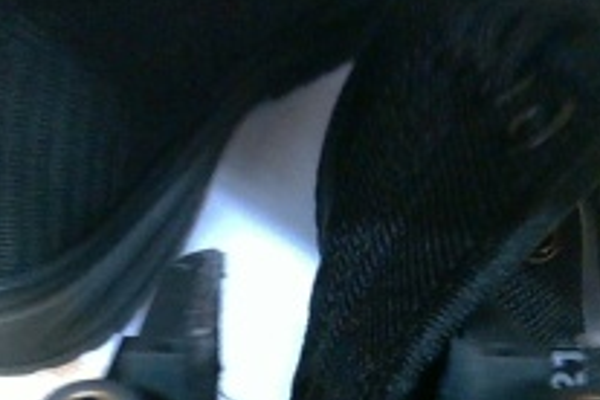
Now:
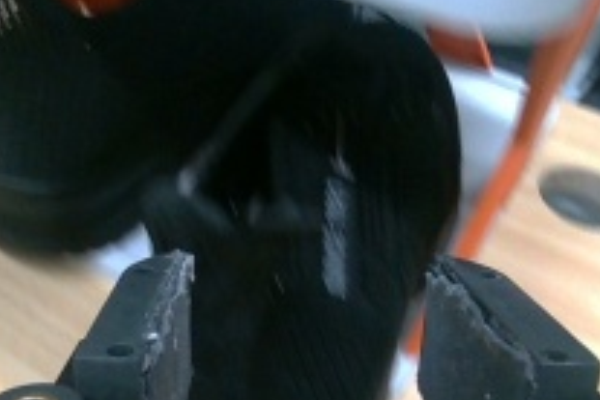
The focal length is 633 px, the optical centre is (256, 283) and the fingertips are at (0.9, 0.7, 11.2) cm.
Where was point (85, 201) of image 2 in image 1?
[65, 288]
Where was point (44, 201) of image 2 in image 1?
out of view
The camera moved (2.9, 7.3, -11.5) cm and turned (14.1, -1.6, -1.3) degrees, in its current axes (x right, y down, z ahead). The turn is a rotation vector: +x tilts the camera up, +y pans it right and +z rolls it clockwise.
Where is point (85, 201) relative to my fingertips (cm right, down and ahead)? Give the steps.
In image 1: (65, 288)
Lens distortion: small
With the camera's turn undone = (65, 288) rotated by (-14.1, 1.6, 1.3) degrees = (77, 442)
Disparity in y = 442 − 201 = 241 px
Pixels from centre = 442 − 283 = 159 px
Depth = (focal length × move down − pixels from centre × move ahead) / disparity = (633 × 7.3 − 159 × (-11.5)) / 241 = (4620.9 − (-1828.5)) / 241 = 6449.4 / 241 = 26.8 cm
Right of the camera = (x − centre x) × depth / focal length = (85 − 256) × 26.8 / 633 = -7.2 cm
Down from the camera = (y − centre y) × depth / focal length = (201 − 283) × 26.8 / 633 = -3.5 cm
From the fingertips = (right, down, depth) − fingertips = (-7.2, -3.5, 26.8) − (0.9, 0.7, 11.2) = (-8.1, -4.2, 15.6) cm
Between the fingers? no
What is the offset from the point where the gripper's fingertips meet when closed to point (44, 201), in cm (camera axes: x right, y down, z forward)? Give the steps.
In image 1: out of view, so can't triangulate
Depth ≈ 25.3 cm
Right of the camera = (x − centre x) × depth / focal length = (44 − 256) × 25.3 / 633 = -8.5 cm
Down from the camera = (y − centre y) × depth / focal length = (201 − 283) × 25.3 / 633 = -3.3 cm
From the fingertips = (right, down, depth) − fingertips = (-8.5, -3.3, 25.3) − (0.9, 0.7, 11.2) = (-9.4, -4.0, 14.1) cm
Between the fingers? no
